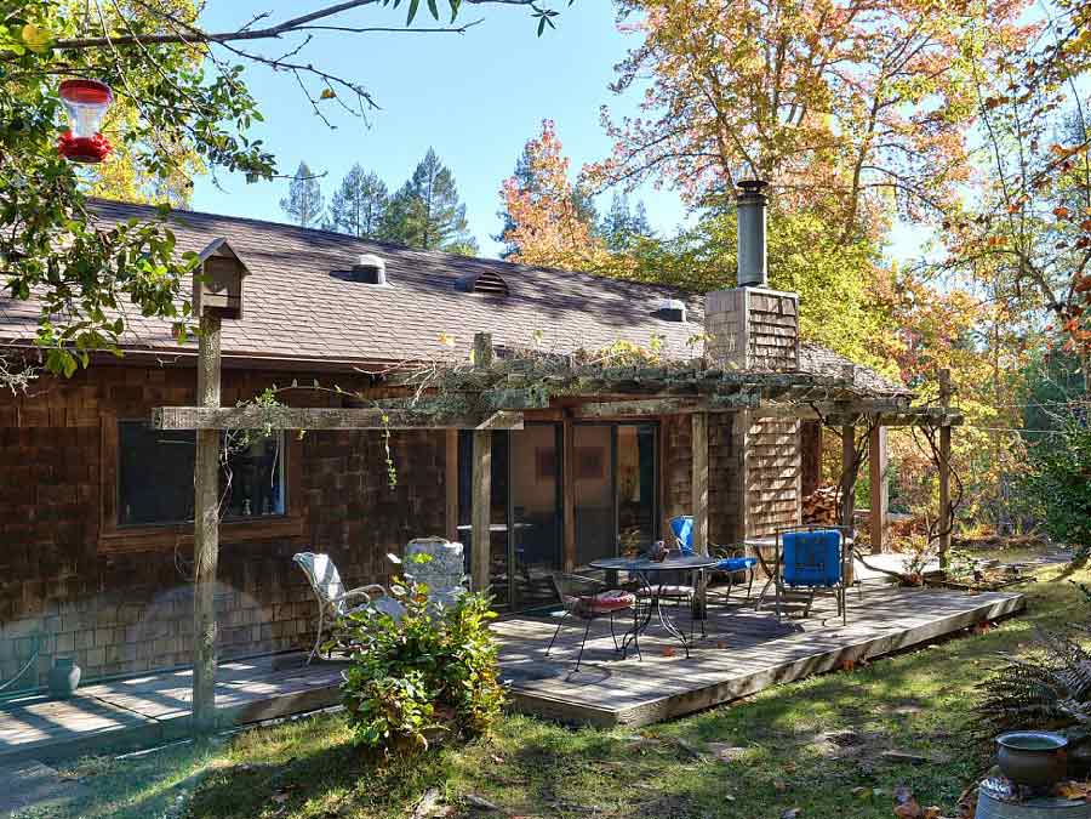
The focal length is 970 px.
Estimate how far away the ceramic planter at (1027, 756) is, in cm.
403.9
